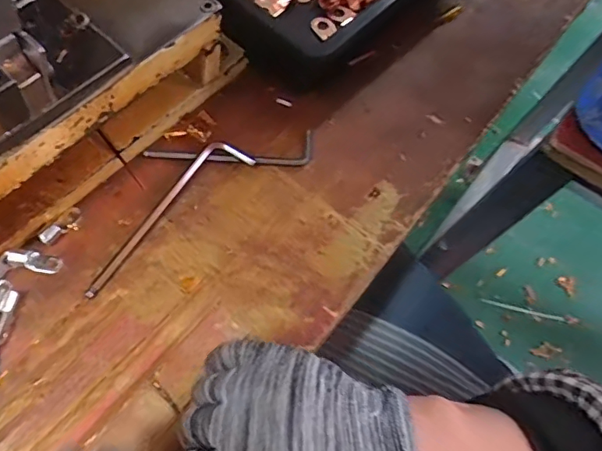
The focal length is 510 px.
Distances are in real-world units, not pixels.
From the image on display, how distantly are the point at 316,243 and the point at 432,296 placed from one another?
273 millimetres

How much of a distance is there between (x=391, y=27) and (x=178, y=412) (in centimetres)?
32.3

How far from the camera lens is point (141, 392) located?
11.42 inches

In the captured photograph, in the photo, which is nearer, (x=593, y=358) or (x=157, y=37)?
(x=157, y=37)

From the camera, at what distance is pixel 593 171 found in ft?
1.405

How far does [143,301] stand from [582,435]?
0.777ft

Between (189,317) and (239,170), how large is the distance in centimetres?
11.2

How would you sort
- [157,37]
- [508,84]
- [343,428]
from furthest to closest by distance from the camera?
1. [508,84]
2. [157,37]
3. [343,428]

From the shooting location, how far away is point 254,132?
38.1 centimetres

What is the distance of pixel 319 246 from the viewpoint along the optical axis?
34.9cm

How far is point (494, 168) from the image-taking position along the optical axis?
0.998 metres

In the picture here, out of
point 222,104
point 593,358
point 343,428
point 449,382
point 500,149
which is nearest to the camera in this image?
point 343,428

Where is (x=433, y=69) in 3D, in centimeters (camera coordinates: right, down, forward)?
(10.6, -13.1, 45.0)

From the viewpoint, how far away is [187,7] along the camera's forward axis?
308 millimetres

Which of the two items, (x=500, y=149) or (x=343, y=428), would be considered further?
(x=500, y=149)

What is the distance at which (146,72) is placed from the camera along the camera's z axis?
296 mm

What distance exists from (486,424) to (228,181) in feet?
0.673

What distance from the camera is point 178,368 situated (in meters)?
0.300

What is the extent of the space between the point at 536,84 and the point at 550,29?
0.896 metres

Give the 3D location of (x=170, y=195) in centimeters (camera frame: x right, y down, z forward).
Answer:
(-9.1, -2.1, 34.4)

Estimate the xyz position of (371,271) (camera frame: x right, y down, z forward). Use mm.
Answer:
(42, 29, 347)

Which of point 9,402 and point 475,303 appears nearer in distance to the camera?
point 9,402

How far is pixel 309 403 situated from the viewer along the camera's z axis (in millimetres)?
243
